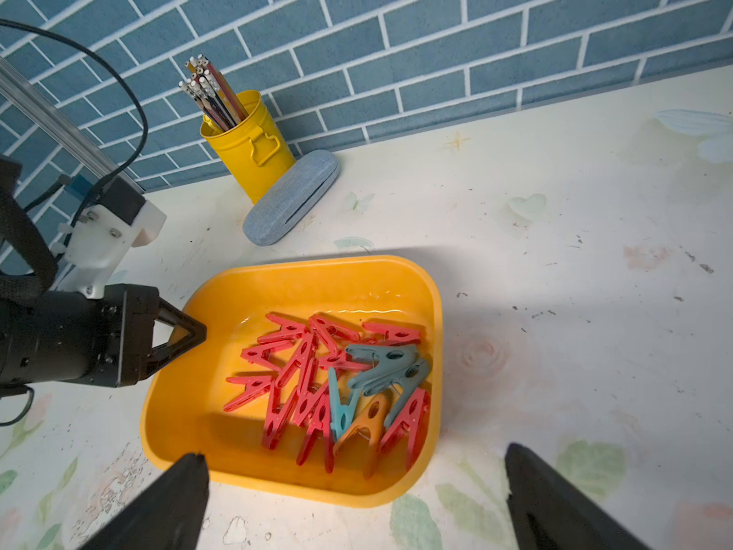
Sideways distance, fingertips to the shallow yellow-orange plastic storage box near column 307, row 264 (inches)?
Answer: Maybe 1.5 inches to the left.
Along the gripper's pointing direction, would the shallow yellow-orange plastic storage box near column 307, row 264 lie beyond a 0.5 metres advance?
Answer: no
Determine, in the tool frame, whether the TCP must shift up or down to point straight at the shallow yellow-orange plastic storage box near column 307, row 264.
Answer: The gripper should go down.
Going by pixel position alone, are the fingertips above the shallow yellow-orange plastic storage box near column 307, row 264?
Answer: No.
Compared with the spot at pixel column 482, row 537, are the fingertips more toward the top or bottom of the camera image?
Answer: The fingertips are closer to the top edge than the spot at pixel column 482, row 537.
